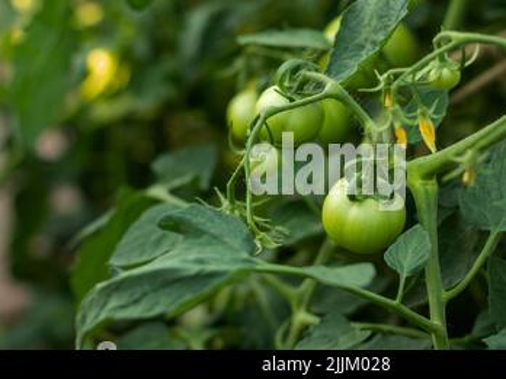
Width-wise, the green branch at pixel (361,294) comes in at 0.005 m.
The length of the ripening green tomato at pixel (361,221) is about 0.050 m.
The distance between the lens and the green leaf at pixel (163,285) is 0.913 m.
